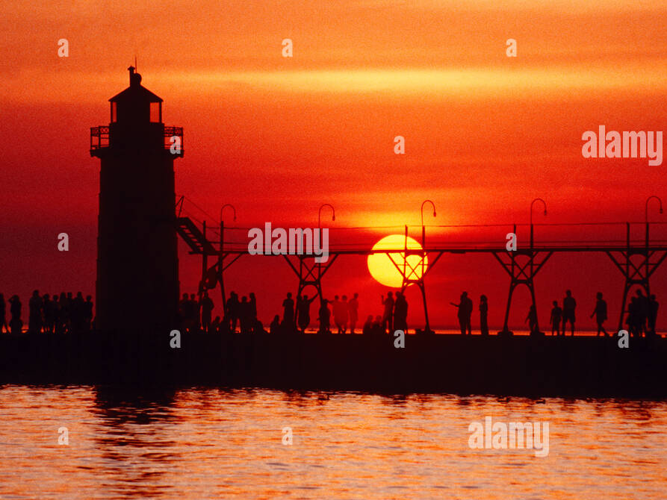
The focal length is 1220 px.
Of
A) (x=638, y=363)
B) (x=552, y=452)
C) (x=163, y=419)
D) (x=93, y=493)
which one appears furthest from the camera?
(x=638, y=363)

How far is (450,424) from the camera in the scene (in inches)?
1382

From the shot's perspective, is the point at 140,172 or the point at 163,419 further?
the point at 140,172

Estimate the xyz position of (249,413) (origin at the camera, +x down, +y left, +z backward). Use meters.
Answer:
(5.16, 2.63, -38.35)

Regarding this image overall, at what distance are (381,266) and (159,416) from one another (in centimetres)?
1902

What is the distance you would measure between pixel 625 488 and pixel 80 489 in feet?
33.6

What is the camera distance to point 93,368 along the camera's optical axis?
50.7m

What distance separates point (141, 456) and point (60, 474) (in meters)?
3.34

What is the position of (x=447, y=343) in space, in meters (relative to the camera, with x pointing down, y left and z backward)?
(3.52, -4.26, -46.06)

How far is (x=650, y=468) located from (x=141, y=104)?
29.4 metres

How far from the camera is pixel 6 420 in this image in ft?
118

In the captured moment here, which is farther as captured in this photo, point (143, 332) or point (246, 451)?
point (143, 332)

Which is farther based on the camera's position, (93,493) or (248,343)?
(248,343)

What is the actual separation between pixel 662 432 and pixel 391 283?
2318 centimetres

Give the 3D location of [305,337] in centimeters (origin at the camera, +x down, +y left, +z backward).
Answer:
(351, 114, -4896)

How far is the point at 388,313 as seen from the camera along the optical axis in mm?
47223

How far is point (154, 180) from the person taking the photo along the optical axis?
5024 cm

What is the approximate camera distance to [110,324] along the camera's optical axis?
5085 centimetres

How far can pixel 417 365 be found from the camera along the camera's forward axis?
46.8 meters

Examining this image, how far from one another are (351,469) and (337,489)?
120 inches

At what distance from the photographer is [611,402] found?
42.4 meters

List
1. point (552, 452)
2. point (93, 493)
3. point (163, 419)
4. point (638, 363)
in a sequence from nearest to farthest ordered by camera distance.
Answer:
1. point (93, 493)
2. point (552, 452)
3. point (163, 419)
4. point (638, 363)

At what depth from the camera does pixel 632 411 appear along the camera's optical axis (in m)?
38.9
